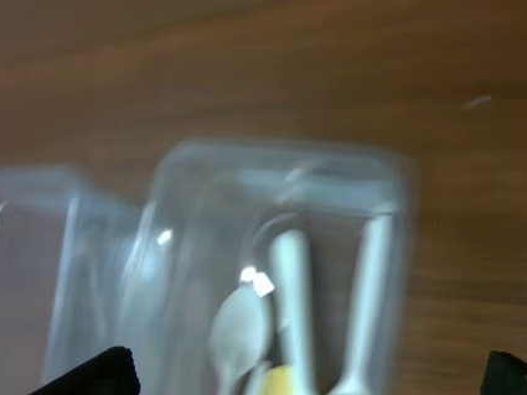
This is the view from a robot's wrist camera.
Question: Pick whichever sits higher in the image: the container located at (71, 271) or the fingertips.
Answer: the container located at (71, 271)

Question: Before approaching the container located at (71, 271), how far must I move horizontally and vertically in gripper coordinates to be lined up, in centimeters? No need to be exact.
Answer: left by 21 cm and down by 11 cm

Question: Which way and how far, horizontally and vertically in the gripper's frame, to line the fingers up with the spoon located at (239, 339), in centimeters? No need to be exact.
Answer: left by 5 cm and down by 12 cm

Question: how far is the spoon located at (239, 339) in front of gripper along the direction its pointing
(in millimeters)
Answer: 151 mm

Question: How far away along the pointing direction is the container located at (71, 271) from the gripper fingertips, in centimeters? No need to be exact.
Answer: 23 cm

